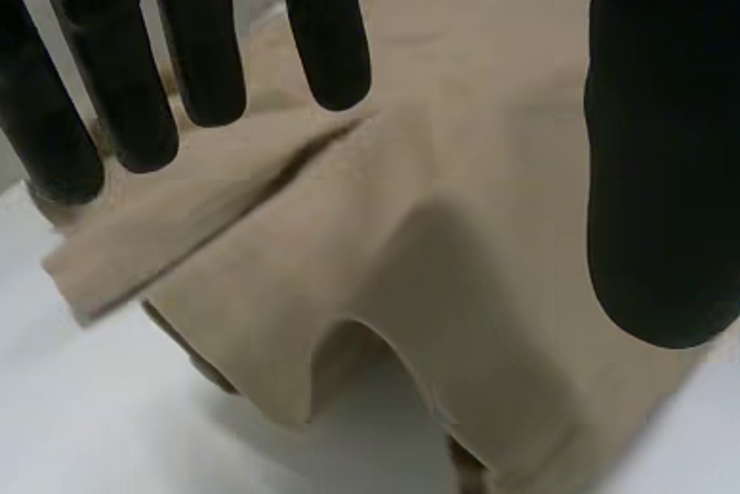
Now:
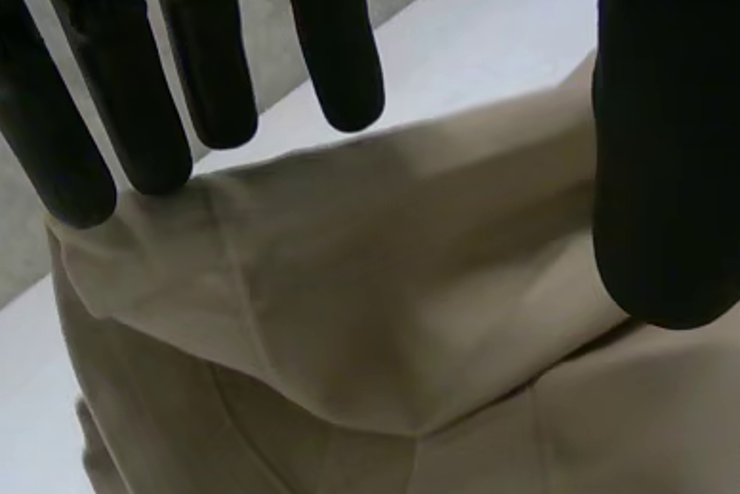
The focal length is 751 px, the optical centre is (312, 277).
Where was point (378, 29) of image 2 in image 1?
out of view
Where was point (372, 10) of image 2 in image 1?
out of view
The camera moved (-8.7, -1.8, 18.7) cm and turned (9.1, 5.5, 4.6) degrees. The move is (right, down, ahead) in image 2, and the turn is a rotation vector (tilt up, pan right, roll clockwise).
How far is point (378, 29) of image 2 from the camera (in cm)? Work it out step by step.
Same point in image 1: out of view, so can't triangulate
Estimated depth ≈ 69.2 cm
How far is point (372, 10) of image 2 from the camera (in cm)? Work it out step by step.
Same point in image 1: out of view, so can't triangulate
Estimated depth ≈ 69.3 cm
